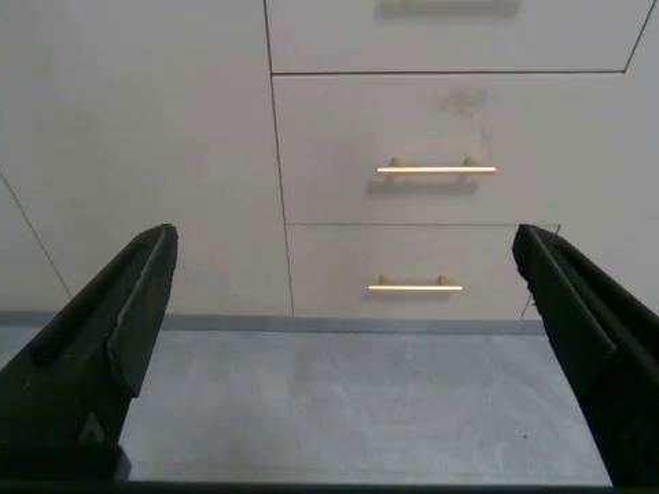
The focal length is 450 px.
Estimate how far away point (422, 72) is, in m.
0.538
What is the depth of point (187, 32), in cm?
50.3
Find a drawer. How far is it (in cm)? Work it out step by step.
Position in the image: (331, 34)
Edge pixels: (269, 36), (637, 36)
Size in the image = 637 - 269 = 368 px
Real size: about 41.6 cm
Distance from the camera = focal length * real size / size in the image = 450 * 41.6 / 368 = 50.9 cm
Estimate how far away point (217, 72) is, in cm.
53.4
